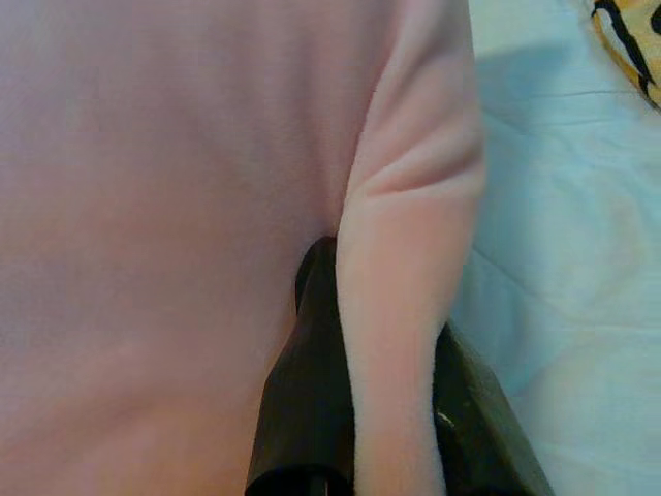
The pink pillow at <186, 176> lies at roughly 0.090 metres from the camera.
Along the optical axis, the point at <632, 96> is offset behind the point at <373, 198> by 0.148 metres.
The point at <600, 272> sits 0.166 metres from the camera.
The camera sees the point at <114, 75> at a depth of 0.084 metres.
